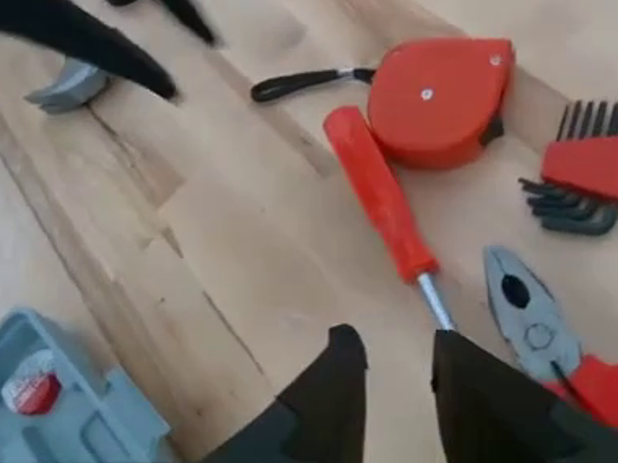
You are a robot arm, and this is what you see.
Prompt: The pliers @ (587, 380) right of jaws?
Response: Yes

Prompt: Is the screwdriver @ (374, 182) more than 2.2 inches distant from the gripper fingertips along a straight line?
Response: Yes

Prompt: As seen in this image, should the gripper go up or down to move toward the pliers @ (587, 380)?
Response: down

